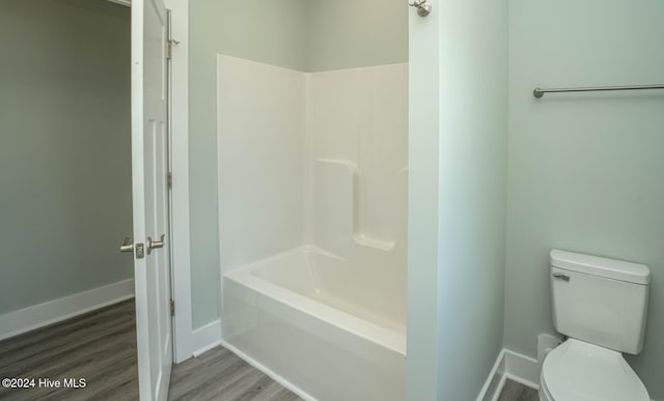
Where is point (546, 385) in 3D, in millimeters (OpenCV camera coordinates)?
(813, 705, 1323)

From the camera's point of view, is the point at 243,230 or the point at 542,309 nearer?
the point at 542,309

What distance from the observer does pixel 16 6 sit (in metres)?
2.26

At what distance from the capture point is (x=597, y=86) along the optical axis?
63.6 inches

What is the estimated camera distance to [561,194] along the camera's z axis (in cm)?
175

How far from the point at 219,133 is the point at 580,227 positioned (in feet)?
6.76

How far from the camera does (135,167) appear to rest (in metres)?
1.21

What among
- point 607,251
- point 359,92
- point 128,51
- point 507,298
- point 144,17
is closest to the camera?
point 144,17

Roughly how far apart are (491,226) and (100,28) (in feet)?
10.2

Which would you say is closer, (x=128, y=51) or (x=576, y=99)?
(x=576, y=99)

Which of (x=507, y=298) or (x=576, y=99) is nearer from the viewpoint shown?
(x=576, y=99)

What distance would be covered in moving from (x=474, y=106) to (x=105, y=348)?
256cm

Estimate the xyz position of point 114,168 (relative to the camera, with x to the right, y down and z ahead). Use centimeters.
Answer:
(-177, -26, 283)

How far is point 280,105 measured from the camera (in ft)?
8.18

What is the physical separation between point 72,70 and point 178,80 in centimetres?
123

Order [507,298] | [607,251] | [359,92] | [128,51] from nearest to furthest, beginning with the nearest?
1. [607,251]
2. [507,298]
3. [359,92]
4. [128,51]

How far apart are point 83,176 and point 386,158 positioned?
2.29 m

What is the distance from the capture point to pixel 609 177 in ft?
5.32

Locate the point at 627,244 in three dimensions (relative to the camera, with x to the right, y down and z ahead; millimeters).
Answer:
(1355, 200, 1601)

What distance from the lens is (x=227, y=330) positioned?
225 centimetres

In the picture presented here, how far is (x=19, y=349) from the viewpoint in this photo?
86.5 inches

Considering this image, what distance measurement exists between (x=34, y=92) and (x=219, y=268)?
1.76 metres

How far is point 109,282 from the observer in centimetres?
287
